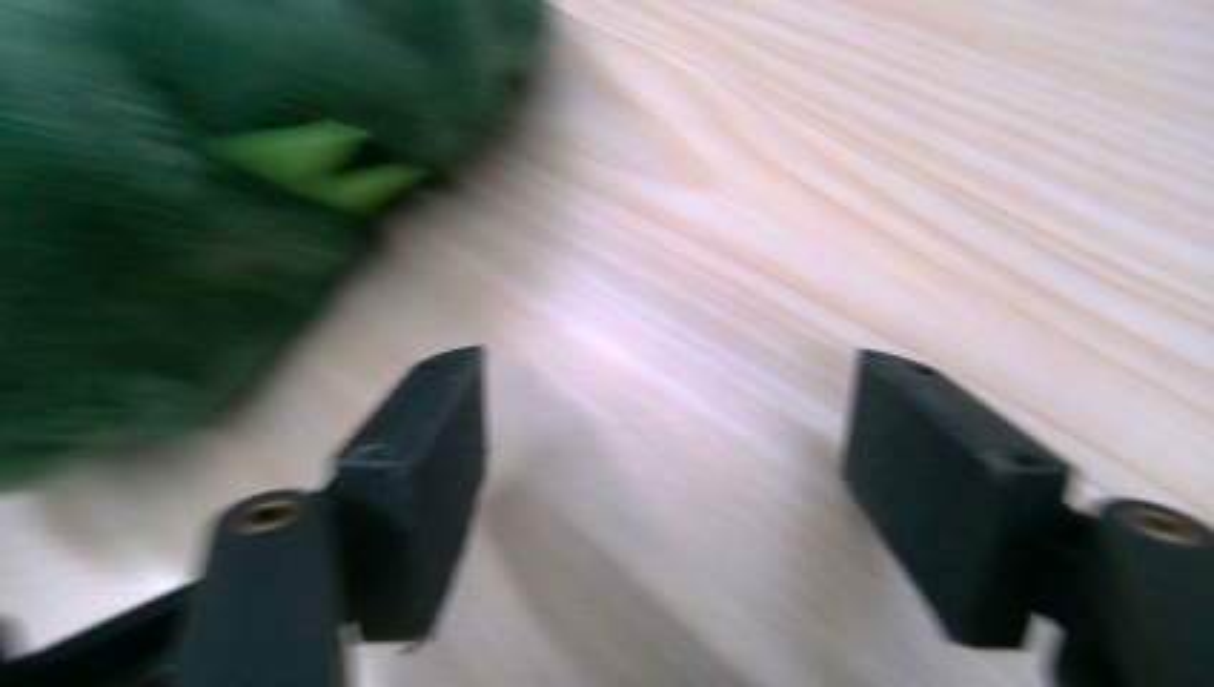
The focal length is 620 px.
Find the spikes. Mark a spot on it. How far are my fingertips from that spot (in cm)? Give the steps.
Where the fingertips would meet: at (655, 379), depth ≈ 11.2 cm
Spikes: at (313, 161), depth ≈ 11.4 cm
Ahead = object depth − fingertip depth = 11.4 − 11.2 = 0.2 cm
Right of the fingertips ≈ -6.3 cm
Down from the fingertips ≈ -4.0 cm
Straight-line distance = √(ahead² + right² + down²) = √(0.2² + (-6.3)² + (-4.0)²) = 7.5 cm
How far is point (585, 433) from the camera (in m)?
0.117
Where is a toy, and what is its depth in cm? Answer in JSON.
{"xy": [158, 201], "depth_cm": 9.7}
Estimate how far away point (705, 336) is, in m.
0.126
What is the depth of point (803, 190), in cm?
14.3
